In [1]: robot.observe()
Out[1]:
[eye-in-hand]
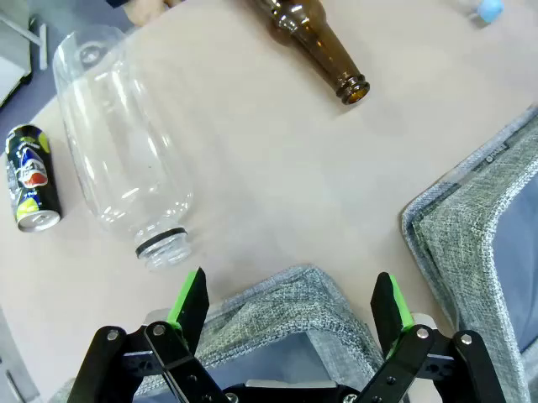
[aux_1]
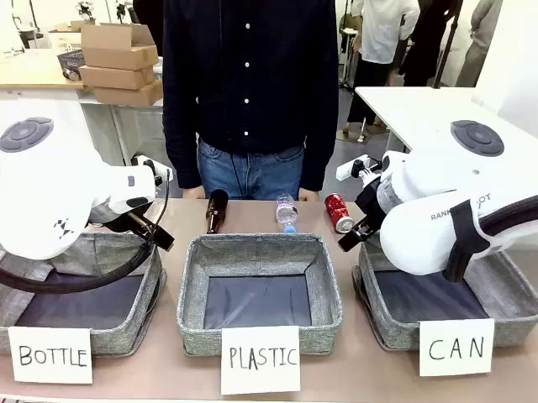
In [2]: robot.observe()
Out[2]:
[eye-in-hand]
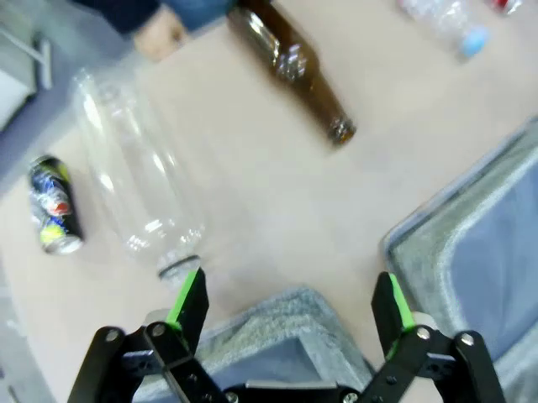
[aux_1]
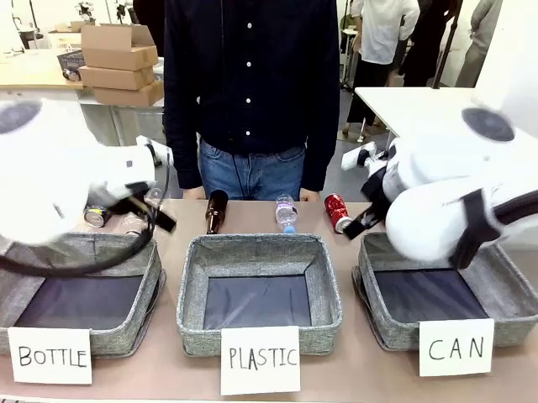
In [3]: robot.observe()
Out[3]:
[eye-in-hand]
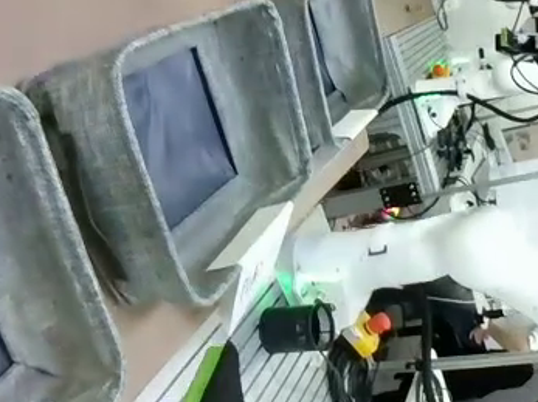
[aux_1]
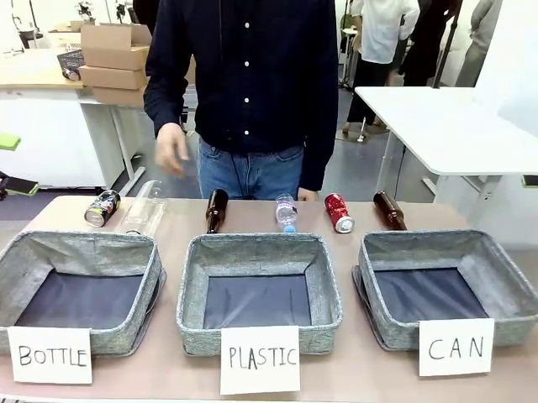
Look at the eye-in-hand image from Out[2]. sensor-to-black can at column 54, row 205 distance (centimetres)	29.4
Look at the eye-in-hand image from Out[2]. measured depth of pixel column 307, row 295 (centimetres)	27.5
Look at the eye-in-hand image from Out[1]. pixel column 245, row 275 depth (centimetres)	24.3
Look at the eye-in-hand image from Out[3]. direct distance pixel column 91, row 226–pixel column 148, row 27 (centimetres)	24.6
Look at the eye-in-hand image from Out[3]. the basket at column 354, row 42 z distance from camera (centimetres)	92.8
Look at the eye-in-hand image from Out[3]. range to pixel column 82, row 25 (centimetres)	50.3
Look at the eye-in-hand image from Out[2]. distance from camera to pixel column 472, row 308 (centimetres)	24.2
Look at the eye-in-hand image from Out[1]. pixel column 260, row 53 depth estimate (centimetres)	25.7
